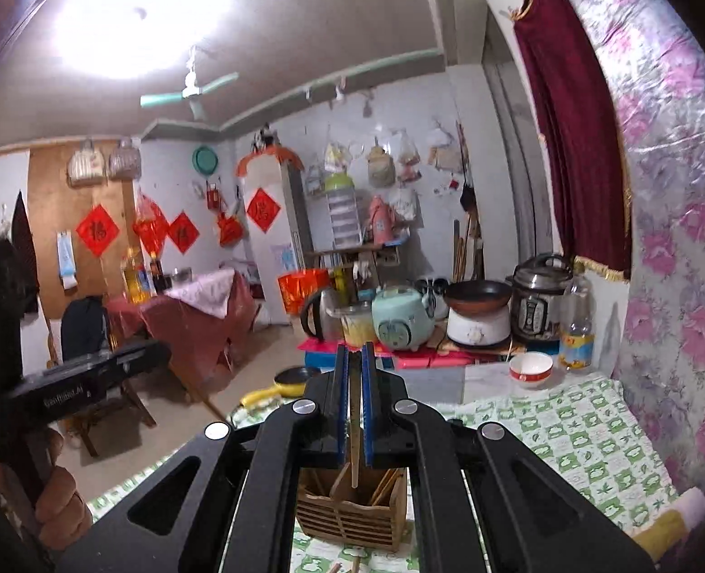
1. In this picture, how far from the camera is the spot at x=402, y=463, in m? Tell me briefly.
Around 0.07 m.
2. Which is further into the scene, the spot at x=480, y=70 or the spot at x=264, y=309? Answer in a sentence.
That would be the spot at x=264, y=309.
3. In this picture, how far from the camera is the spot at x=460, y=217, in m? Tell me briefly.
Approximately 2.23 m.
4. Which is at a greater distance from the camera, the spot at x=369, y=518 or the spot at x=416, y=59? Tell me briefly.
The spot at x=416, y=59, by depth.
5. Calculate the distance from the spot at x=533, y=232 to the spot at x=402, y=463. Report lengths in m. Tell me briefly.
Looks like 2.34 m.
